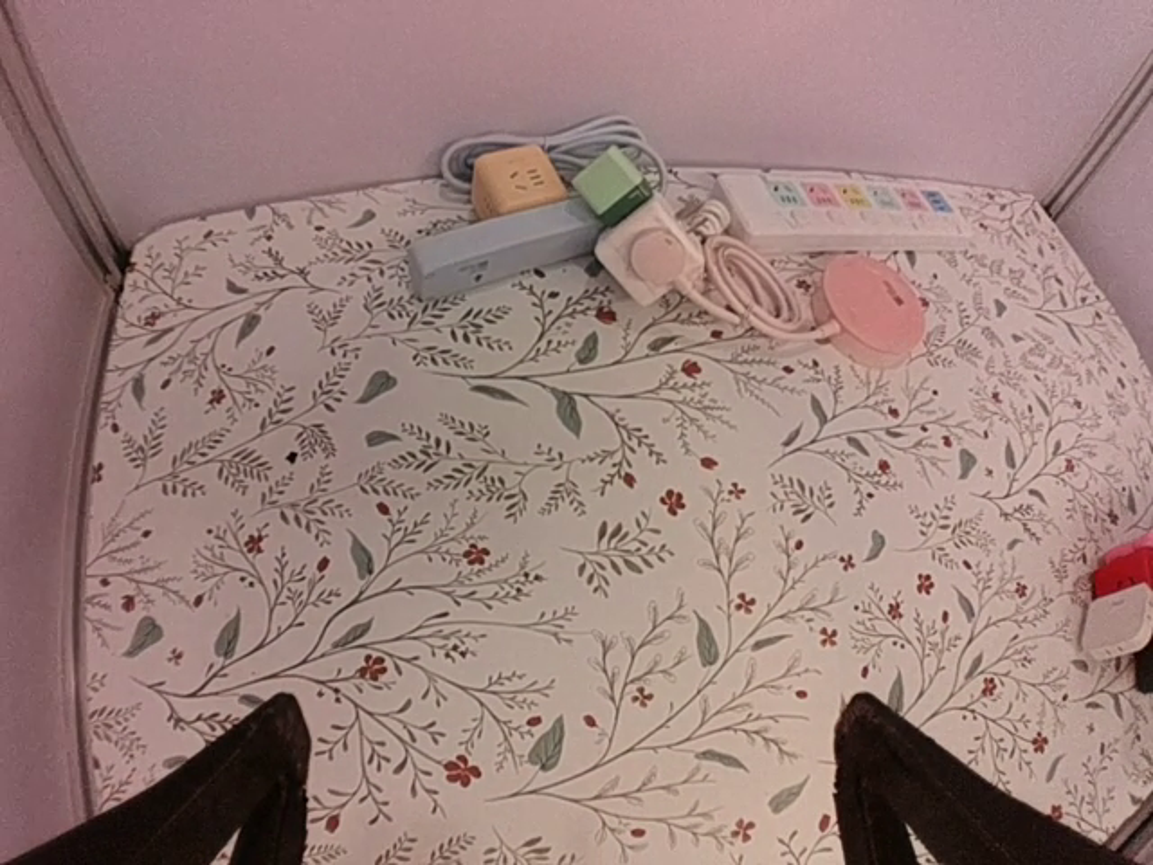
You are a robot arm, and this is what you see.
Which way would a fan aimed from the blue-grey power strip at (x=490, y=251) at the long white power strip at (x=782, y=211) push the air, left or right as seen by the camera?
Right.
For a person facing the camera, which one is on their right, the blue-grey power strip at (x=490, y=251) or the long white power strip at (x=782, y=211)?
The blue-grey power strip.
